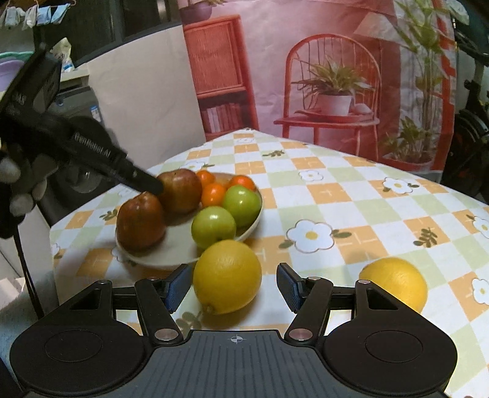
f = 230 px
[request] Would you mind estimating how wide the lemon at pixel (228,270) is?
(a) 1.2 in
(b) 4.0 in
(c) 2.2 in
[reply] (c)
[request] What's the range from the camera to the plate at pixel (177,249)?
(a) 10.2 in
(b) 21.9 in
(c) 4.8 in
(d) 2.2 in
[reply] (a)
